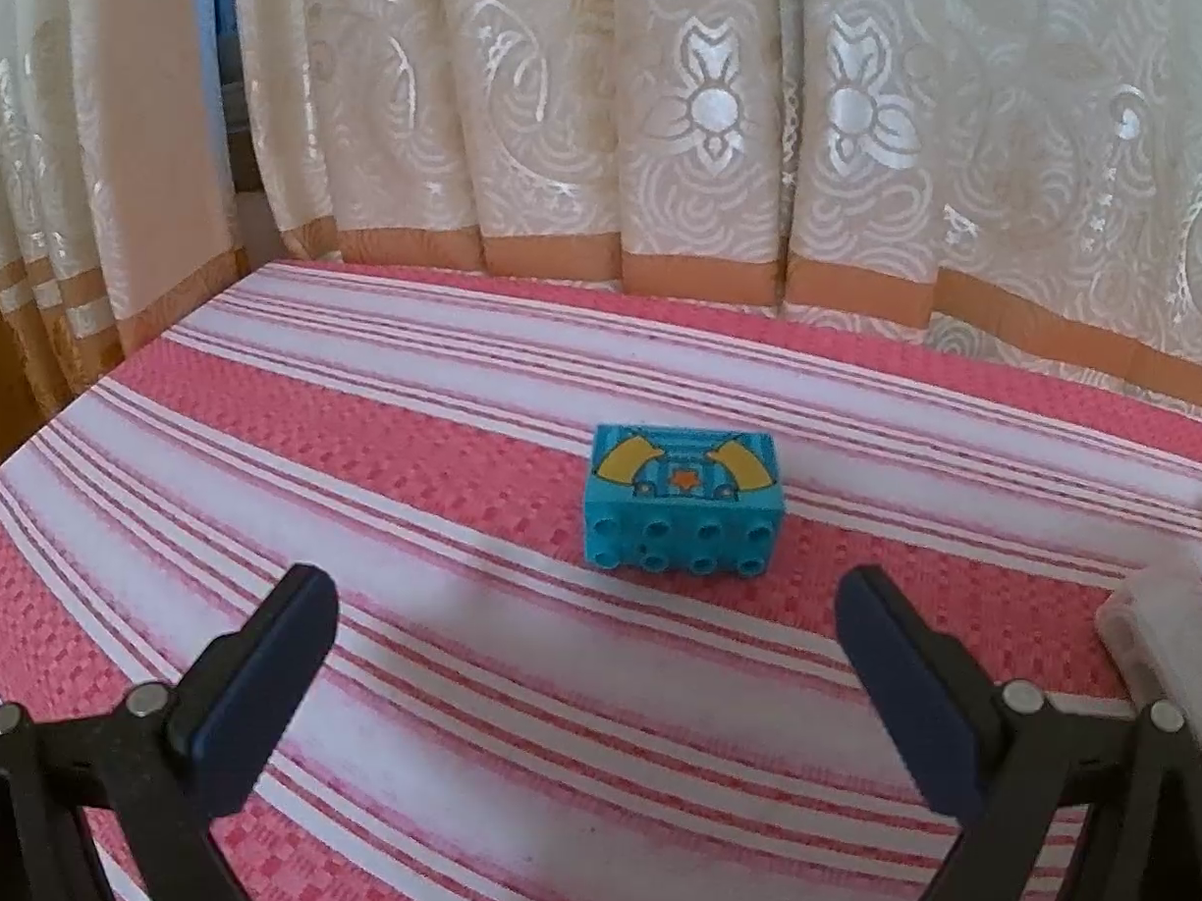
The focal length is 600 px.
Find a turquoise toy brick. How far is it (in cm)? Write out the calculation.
Position in the image: (690, 501)
Opposite edges: (584, 496), (782, 506)
Apparent size = √((782 - 584)² + (506 - 496)²) = 198 px
Actual size ≈ 6.2 cm
Depth = focal length × actual size / apparent size = 600 × 6.2 / 198 = 18.8 cm
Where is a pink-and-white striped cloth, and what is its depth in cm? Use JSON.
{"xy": [543, 775], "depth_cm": 13.8}
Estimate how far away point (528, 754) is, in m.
0.14
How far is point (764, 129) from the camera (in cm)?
27.7
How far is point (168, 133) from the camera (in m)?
0.32
